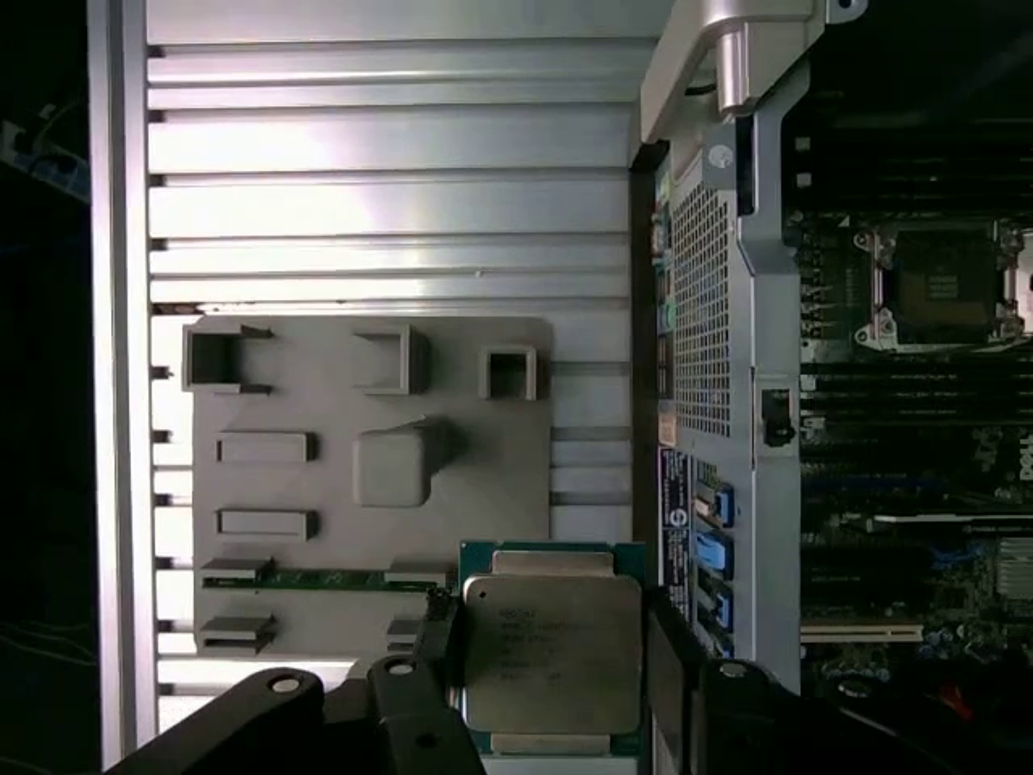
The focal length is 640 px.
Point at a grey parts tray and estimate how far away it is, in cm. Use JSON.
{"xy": [363, 443], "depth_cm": 24.8}
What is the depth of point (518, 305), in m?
0.39
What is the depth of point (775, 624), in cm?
22.3
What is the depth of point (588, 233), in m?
0.39
